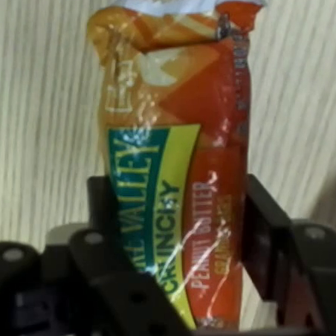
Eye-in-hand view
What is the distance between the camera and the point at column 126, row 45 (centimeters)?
14.6
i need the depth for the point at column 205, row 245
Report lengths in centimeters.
16.1
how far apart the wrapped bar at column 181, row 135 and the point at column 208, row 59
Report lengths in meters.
0.021
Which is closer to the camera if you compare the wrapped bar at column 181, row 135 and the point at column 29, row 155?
wrapped bar at column 181, row 135
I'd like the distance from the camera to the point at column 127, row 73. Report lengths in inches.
5.8
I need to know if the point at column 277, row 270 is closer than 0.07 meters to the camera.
nope
